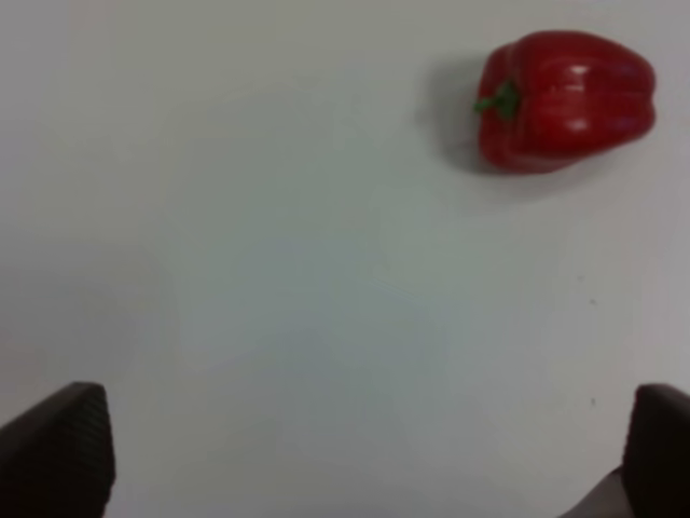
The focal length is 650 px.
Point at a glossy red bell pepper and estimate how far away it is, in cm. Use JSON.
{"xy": [566, 94], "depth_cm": 32.0}
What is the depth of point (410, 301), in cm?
35.9
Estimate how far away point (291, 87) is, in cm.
36.5
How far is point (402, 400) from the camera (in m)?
0.356
